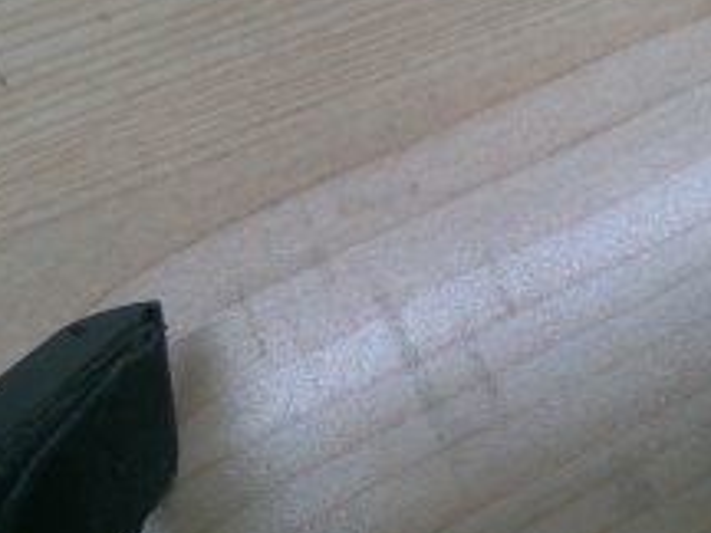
camera to the point at [182, 353] distance pls
Report lengths in millimetres. Roughly is fine. 106 millimetres.
Looking at this photo, what's the depth of the point at [590, 238] in millimetres? Roughly is fine. The camera is 105 millimetres from the point at [590, 238].
Work out how far the point at [574, 74] is from the camera's viewpoint. Report lengths in millimetres. Roughly is fine. 113 millimetres or so.
Camera distance of the point at [139, 386] in millimetres? Roughly is fine. I'd say 81 millimetres.
distance from camera to the point at [218, 136] in millimetres? Roughly is fine. About 115 millimetres from the camera.
The point at [604, 465] is less than 50 millimetres from camera, true? Reply YES or NO. NO
